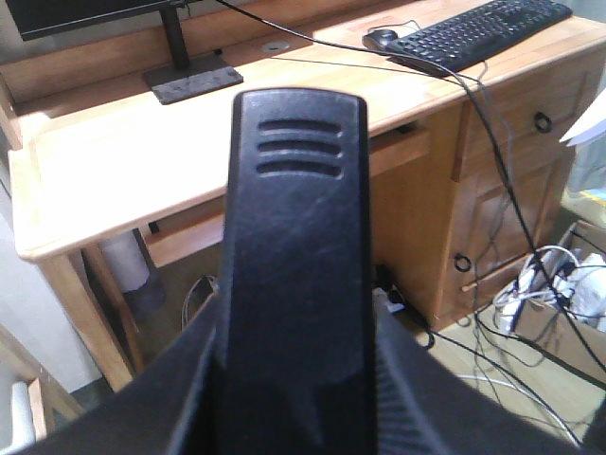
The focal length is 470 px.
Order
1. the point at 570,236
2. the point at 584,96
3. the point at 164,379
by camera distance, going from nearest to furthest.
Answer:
the point at 164,379
the point at 584,96
the point at 570,236

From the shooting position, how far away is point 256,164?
0.376 ft

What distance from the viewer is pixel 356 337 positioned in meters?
0.101

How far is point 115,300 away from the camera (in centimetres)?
134.3

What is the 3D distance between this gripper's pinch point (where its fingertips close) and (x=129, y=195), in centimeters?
58.9

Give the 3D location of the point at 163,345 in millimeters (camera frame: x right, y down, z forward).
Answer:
(-370, 406, 1365)

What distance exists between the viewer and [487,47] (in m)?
0.909

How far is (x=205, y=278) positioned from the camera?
1.537 m

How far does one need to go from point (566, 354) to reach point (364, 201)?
4.273 ft

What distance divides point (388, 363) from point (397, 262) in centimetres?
129.0

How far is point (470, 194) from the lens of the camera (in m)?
1.030

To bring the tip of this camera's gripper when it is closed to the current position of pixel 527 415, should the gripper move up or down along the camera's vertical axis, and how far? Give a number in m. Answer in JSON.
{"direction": "down", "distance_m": 0.454}

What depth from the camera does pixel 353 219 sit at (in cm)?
11.0

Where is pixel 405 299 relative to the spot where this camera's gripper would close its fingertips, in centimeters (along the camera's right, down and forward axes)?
(33.7, 24.3, 125.1)

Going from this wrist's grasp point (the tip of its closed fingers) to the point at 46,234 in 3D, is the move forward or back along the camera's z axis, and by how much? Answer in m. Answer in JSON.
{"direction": "forward", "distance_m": 0.487}

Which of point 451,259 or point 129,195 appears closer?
point 129,195

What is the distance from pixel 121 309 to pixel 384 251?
783 millimetres

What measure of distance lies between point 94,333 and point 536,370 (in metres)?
1.039

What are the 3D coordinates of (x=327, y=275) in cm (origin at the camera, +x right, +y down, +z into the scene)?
(0.8, 1.6, 10.7)

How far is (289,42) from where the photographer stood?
3.604 feet

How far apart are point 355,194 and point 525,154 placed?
1.071m

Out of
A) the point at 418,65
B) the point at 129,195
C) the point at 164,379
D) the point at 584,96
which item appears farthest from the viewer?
the point at 584,96

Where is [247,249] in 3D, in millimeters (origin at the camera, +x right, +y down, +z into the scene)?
(-10, 10, 109)

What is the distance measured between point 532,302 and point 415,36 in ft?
2.436

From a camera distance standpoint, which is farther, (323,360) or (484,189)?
(484,189)

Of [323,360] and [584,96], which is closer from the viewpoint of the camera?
[323,360]

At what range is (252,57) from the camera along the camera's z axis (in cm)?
104.4
